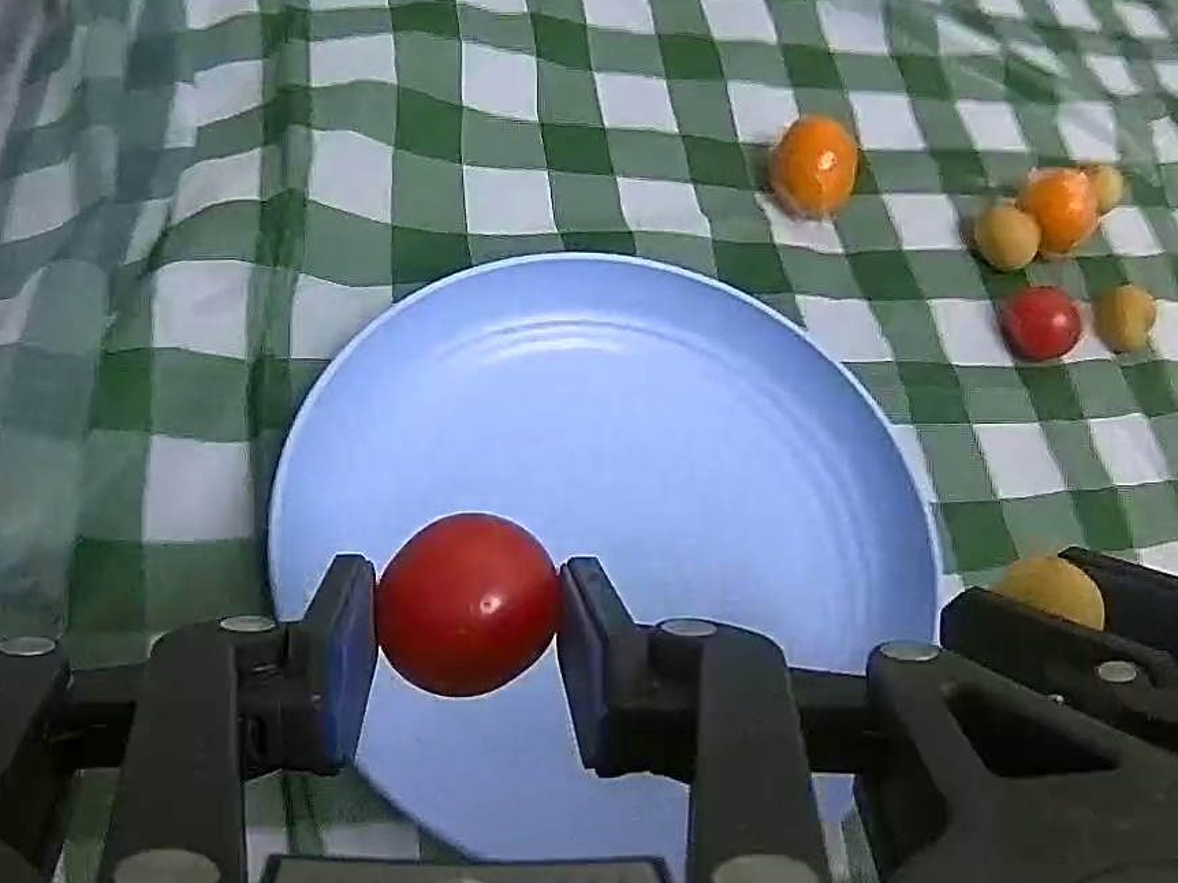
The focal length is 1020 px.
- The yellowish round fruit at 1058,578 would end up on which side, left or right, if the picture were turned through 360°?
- Right.
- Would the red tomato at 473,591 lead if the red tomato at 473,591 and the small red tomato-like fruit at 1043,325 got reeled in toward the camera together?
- Yes.
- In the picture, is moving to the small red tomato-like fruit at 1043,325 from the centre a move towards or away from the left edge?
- Away from.
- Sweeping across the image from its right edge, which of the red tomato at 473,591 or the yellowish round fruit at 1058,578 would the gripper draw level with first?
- The yellowish round fruit.
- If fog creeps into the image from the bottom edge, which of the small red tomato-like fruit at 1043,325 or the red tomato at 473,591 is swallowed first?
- The red tomato.
